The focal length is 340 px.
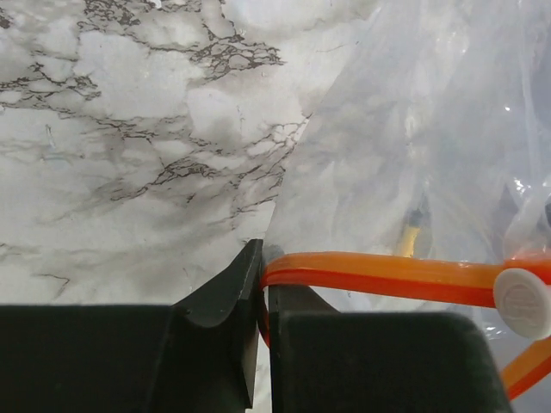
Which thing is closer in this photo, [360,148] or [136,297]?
[136,297]

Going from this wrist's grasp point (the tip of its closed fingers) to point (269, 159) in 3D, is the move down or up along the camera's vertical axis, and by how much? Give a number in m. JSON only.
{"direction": "up", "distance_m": 0.057}

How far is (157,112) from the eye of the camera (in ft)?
0.63

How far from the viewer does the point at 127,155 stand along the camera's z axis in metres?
0.19

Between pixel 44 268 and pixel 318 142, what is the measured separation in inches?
8.18

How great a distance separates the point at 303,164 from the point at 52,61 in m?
0.18

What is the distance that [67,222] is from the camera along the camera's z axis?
0.18 metres

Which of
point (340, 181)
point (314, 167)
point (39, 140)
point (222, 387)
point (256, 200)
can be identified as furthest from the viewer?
point (340, 181)

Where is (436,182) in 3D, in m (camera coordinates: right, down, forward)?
(0.202, -0.035, 0.426)

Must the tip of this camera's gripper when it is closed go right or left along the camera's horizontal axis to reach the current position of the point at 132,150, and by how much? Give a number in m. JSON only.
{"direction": "left", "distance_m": 0.075}

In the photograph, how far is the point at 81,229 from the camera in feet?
0.60

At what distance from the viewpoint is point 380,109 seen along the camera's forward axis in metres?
0.32

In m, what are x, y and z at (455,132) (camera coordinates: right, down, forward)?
(0.222, -0.099, 0.420)

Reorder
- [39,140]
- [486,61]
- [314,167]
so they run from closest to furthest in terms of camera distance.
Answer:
[39,140] < [314,167] < [486,61]

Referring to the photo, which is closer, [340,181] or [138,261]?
[138,261]

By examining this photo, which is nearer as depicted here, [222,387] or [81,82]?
[222,387]

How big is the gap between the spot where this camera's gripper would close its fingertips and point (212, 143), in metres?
0.10

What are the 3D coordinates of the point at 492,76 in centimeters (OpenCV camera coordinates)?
(28.3, -17.8, 44.1)

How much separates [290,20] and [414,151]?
0.22 m

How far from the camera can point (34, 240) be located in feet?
0.56

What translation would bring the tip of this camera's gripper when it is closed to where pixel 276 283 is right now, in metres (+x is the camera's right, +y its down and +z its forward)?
(0.006, 0.002, -0.052)

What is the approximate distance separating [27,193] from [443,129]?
1.363ft

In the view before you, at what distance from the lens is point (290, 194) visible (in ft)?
0.91

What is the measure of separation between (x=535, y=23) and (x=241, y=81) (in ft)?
1.55

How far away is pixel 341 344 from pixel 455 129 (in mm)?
458

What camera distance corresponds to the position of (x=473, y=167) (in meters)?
0.46

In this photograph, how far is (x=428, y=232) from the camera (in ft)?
1.40
